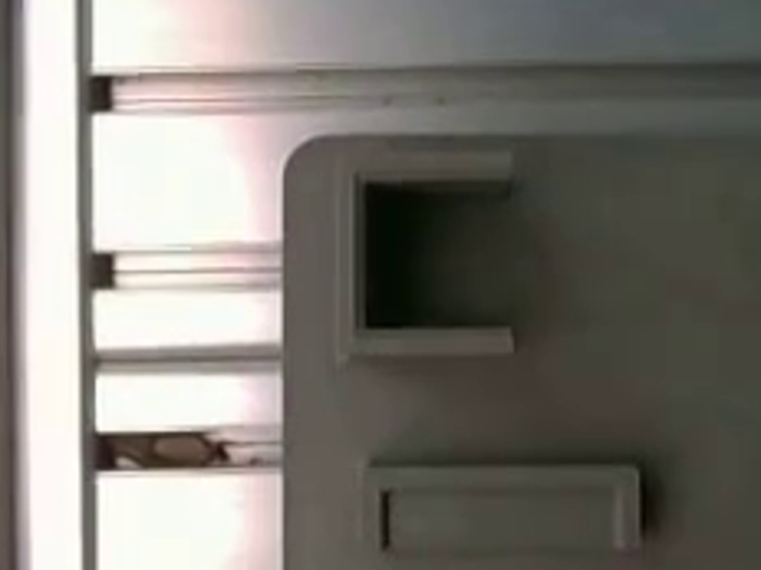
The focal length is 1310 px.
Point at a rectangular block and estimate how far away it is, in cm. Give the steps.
Pixel: (423, 509)
Edges: (371, 513), (641, 507)
Span in the image = sqrt((641 - 371)^2 + (513 - 507)^2) = 270 px
True span ≈ 5.6 cm
Depth = focal length * true span / span in the image = 1310 * 5.6 / 270 = 27.2 cm
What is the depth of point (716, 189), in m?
0.286
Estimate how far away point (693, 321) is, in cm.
28.4
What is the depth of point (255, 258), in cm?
29.2
